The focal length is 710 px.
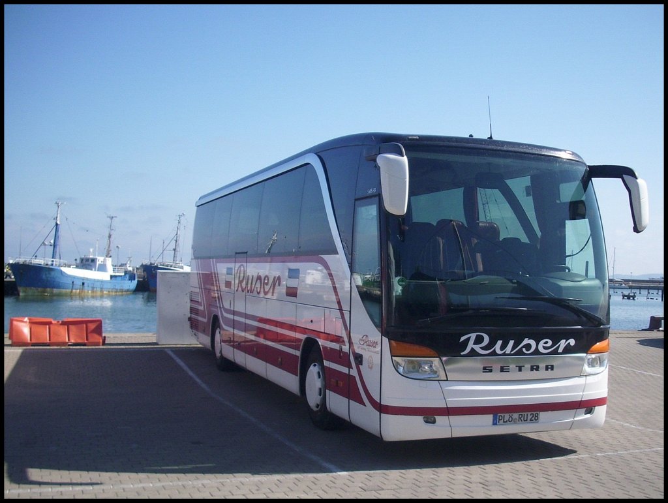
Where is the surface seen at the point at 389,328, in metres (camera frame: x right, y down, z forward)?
(0.55, 0.77, 7.12)

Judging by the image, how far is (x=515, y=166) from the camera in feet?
26.2

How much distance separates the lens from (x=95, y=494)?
6.10 m

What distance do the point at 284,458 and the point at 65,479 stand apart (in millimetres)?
2195

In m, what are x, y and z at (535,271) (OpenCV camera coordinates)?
(2.14, 0.21, 7.54)

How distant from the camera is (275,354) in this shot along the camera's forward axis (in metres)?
10.6

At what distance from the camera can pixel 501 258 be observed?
7.45m

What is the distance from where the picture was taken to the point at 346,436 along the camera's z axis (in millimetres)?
8695

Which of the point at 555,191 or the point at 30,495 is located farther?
the point at 555,191

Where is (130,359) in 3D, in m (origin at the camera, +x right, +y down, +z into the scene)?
(-4.58, 2.44, 15.98)

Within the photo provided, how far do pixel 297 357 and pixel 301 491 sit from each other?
3.38 metres

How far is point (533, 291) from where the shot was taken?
293 inches

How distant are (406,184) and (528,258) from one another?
1744mm

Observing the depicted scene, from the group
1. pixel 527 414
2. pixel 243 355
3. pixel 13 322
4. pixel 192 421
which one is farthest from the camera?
pixel 13 322

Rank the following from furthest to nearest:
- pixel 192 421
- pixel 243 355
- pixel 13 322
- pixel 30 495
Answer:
pixel 13 322
pixel 243 355
pixel 192 421
pixel 30 495

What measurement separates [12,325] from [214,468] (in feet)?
44.2

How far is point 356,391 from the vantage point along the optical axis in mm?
7770

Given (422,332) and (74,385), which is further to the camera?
(74,385)

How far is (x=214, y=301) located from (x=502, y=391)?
327 inches

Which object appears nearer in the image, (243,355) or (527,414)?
(527,414)

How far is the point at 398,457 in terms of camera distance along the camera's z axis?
7773mm

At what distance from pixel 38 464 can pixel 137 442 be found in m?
1.29

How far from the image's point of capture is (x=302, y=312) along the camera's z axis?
947 cm
